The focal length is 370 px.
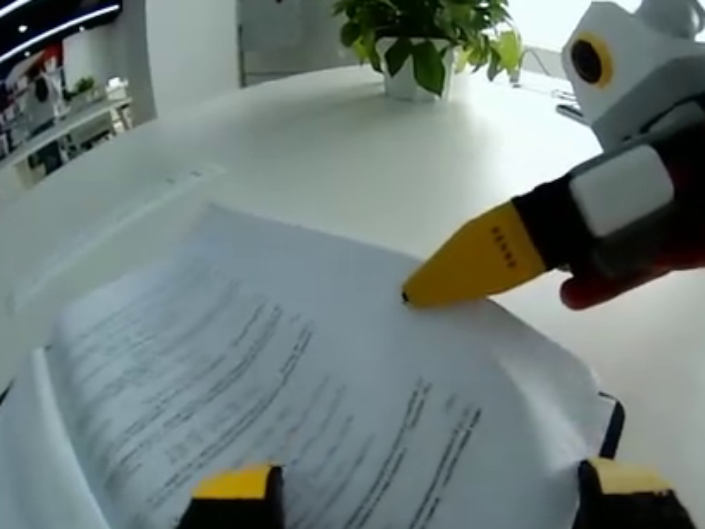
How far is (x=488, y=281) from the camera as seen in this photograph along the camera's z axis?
0.376ft

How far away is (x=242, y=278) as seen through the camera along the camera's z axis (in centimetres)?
22.7

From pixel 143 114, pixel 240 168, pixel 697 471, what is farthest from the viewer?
pixel 143 114

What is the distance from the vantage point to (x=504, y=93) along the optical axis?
0.769 m

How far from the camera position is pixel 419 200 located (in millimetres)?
304

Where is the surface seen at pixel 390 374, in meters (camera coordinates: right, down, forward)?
(0.016, 0.049, 0.155)

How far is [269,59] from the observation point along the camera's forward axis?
285.7 cm

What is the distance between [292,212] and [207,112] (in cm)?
59.0

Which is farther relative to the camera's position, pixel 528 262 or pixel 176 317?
pixel 176 317

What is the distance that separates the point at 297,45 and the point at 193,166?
280.5cm

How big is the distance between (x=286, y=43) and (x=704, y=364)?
3.273 m

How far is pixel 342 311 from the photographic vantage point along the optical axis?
19.4cm

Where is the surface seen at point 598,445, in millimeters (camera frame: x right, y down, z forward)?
(100, 76, 112)

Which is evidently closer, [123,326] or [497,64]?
[123,326]

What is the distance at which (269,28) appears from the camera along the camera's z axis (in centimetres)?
264.0

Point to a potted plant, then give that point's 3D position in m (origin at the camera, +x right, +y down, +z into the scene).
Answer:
(423,16), at (0.093, -0.428, 0.509)

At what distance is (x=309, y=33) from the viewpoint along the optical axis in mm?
2521

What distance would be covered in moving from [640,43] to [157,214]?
1.285 ft
